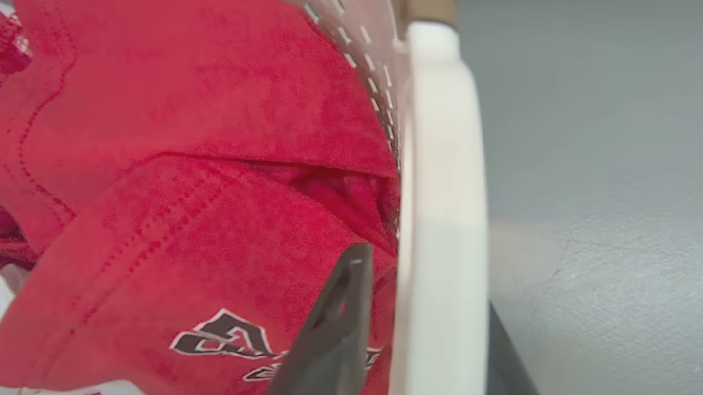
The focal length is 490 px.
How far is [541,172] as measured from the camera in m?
0.20

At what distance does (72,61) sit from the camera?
158 millimetres

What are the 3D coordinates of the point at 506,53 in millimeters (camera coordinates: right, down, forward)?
(68, -63, 213)

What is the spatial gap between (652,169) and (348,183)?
0.13 m

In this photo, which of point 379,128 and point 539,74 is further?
point 539,74

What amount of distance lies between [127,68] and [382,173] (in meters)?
0.08

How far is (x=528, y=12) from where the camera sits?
213 millimetres

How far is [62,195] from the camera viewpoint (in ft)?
0.48

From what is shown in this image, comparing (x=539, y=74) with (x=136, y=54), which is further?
(x=539, y=74)

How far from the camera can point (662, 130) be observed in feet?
0.61

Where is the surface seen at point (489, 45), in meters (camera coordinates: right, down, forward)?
(0.061, -0.067, 0.215)

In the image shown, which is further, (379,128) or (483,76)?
(483,76)

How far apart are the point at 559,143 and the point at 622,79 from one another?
0.04 metres

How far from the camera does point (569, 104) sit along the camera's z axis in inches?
7.92

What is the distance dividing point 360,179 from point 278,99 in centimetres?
3.3

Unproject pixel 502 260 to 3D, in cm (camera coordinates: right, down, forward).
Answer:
(6.3, 2.6, 19.6)

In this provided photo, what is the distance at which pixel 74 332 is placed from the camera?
0.13 meters

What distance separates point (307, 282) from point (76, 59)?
0.10 m

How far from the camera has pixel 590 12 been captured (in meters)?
0.20

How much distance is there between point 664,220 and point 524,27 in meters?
0.10

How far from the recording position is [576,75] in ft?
0.66
